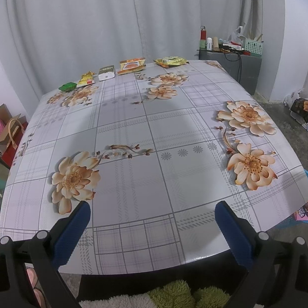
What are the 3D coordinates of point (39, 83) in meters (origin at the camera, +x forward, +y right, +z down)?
(0.883, -0.906, -0.578)

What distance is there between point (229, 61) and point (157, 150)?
106.6cm

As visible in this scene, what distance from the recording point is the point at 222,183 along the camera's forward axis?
0.183 m

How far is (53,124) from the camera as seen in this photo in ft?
1.077

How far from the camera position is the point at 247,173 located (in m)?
0.185

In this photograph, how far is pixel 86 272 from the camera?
125 millimetres

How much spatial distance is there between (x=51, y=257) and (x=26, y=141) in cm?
39.2

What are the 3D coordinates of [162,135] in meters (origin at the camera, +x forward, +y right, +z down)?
(0.250, 0.014, -0.030)

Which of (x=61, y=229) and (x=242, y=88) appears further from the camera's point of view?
(x=242, y=88)

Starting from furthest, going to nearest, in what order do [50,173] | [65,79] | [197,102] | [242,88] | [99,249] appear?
[65,79] → [242,88] → [197,102] → [50,173] → [99,249]

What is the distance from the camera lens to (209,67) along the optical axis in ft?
1.456

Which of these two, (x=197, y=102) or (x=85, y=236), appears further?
(x=197, y=102)

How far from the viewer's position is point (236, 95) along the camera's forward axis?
1.030 feet

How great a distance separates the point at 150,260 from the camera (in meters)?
0.135

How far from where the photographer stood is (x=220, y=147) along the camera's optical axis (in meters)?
0.221

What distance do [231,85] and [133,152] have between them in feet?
1.067

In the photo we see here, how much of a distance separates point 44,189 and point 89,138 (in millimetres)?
123
